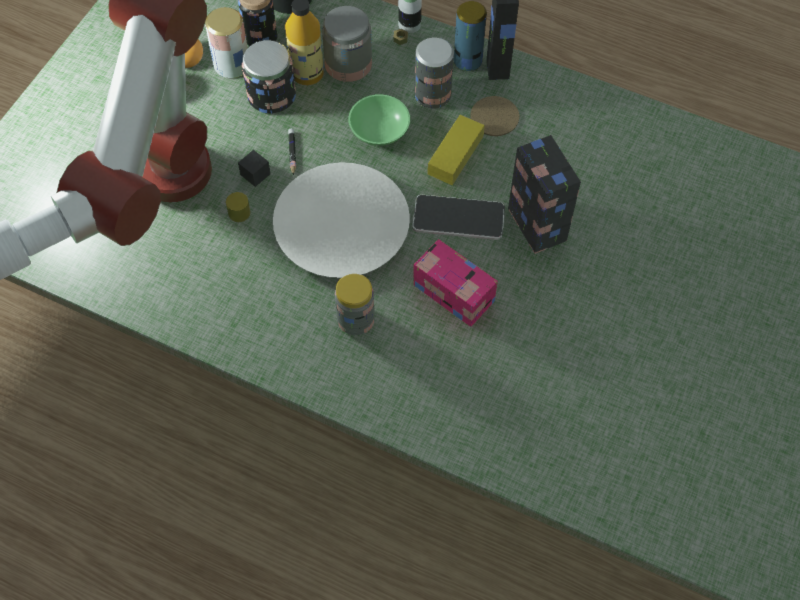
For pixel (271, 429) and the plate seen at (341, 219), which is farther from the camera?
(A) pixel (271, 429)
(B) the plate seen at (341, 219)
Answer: A
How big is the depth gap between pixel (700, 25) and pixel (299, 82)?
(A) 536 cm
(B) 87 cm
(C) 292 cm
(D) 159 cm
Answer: B
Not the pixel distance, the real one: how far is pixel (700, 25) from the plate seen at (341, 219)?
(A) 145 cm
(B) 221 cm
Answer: A
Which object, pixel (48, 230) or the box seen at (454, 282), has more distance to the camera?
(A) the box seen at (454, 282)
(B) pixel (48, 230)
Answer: A
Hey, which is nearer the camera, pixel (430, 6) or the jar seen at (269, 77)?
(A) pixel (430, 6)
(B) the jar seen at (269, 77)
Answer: B
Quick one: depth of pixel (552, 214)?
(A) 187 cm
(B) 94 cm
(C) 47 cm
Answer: A
